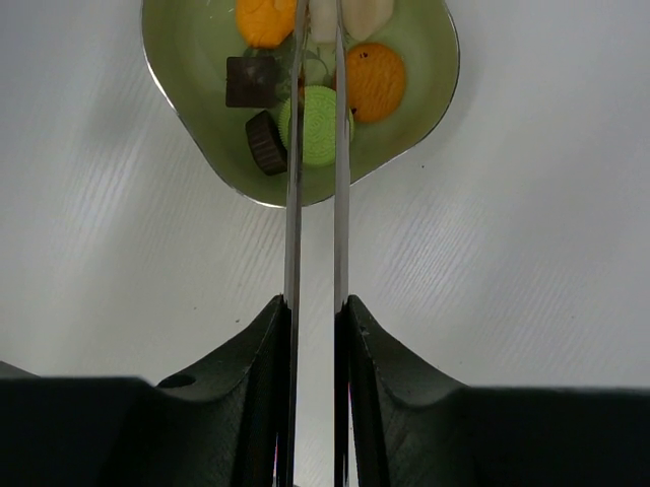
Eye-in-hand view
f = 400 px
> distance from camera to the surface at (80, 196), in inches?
9.8
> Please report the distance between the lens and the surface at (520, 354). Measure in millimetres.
272
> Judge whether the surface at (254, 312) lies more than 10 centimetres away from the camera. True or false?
True
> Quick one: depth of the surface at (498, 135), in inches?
9.4
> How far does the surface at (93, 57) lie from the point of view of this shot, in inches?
9.1
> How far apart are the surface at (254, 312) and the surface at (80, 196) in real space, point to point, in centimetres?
13.3
